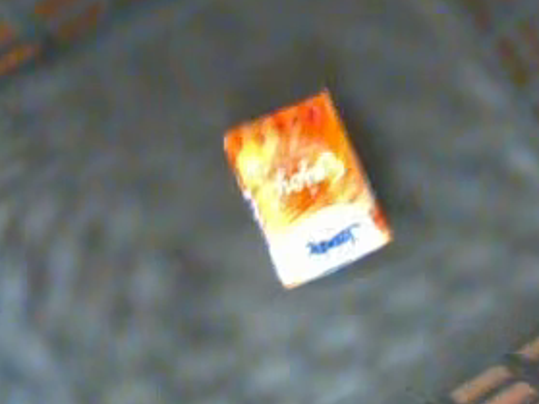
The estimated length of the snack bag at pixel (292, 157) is 7 centimetres.
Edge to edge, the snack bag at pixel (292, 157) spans 5 centimetres.
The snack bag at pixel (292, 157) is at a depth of 28 centimetres.
